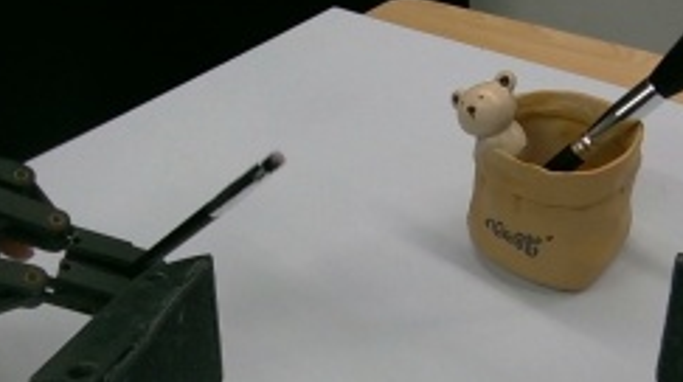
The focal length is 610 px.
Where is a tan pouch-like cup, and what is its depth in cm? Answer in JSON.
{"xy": [546, 217], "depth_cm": 28.4}
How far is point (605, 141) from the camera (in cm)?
29.0
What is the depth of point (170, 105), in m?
0.543
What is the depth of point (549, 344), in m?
0.294
